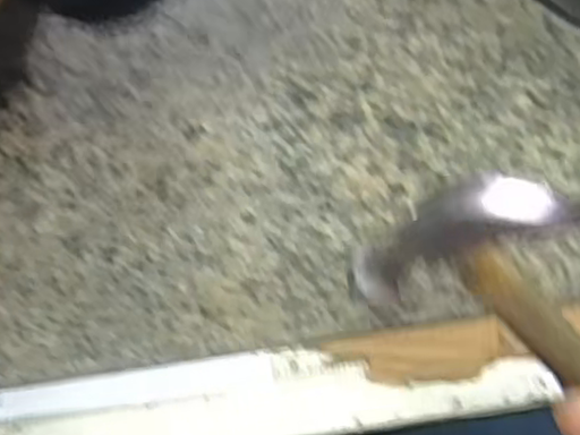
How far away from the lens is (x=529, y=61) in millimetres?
457

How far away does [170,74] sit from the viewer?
44.8 centimetres

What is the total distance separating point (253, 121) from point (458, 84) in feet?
0.40

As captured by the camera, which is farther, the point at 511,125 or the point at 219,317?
the point at 511,125

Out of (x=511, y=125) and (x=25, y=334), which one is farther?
(x=511, y=125)

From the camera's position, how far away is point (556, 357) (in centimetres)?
29.2

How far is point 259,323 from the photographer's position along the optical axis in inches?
15.66

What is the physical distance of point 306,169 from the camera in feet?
1.41

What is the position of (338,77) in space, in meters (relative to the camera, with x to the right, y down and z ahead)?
(0.028, -0.082, 0.450)

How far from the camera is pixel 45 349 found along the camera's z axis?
393 millimetres

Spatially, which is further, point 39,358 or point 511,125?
point 511,125

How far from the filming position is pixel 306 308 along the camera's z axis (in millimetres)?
404

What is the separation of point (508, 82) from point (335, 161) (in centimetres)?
11.5

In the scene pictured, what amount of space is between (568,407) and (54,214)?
10.73 inches

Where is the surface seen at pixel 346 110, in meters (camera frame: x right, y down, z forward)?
(0.032, -0.061, 0.443)

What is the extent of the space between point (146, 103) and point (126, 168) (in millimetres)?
41

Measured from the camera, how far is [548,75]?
45.5 cm

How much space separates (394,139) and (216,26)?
0.412ft

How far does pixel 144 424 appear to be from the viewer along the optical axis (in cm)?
41.1

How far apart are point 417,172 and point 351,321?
0.300 feet

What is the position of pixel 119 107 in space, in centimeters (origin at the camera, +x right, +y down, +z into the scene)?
(-9.7, -6.3, 44.0)
